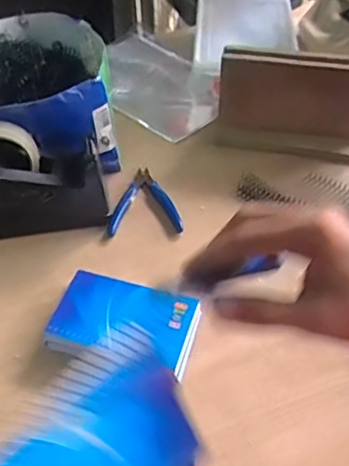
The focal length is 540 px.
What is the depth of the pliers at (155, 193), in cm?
67.4
